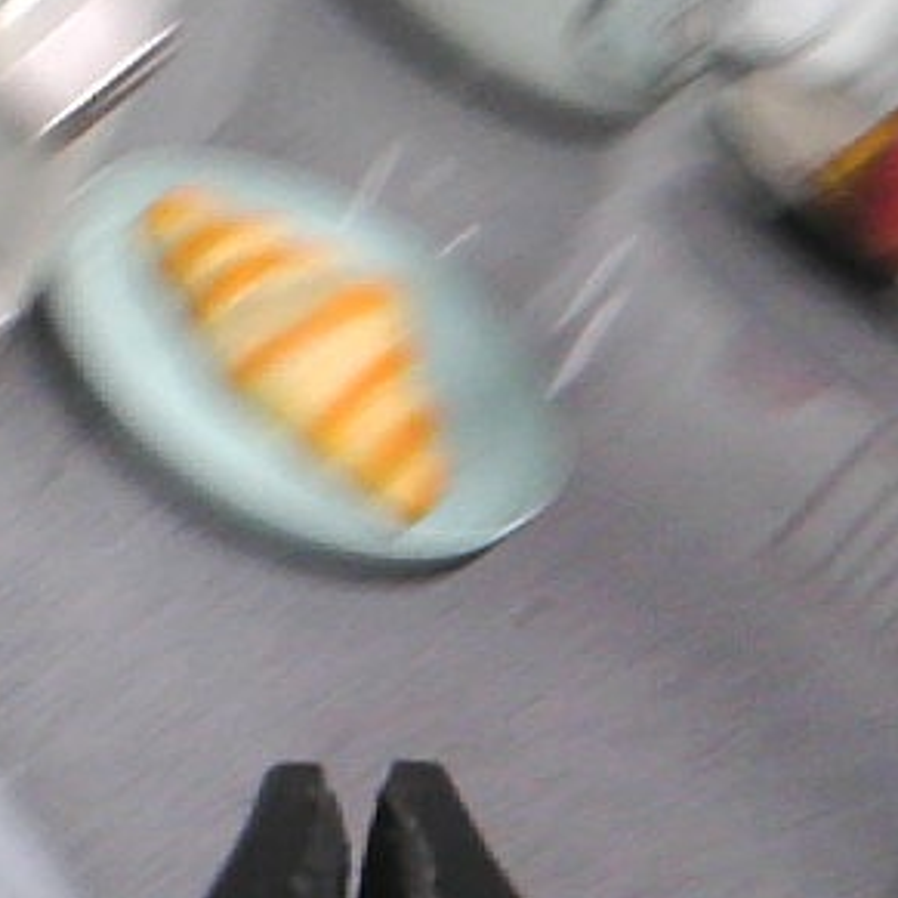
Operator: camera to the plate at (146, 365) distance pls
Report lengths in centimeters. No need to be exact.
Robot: I'd say 51 cm.
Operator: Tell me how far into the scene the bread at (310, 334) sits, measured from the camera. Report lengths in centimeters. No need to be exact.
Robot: The camera is 52 cm from the bread at (310, 334).
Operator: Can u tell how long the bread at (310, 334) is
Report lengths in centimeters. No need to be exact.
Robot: Somewhere around 14 cm.
